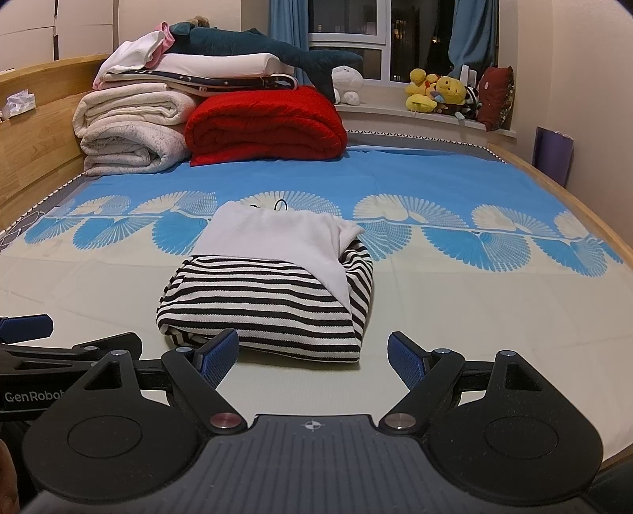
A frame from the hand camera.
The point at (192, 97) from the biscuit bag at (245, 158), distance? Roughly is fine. Not in view
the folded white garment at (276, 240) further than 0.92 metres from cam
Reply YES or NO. NO
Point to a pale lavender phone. Not found
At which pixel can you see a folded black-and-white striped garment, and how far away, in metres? (269, 305), 0.31 metres
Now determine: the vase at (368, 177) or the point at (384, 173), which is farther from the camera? Not in the image
